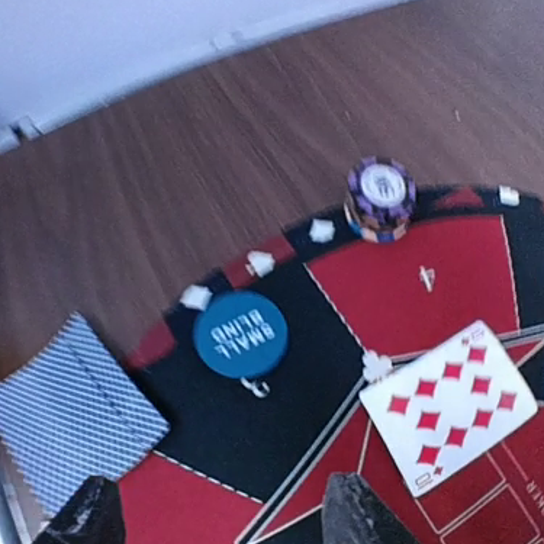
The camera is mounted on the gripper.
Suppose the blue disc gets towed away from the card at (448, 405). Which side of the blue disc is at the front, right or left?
Left.
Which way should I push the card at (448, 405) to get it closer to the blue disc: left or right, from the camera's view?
Left.
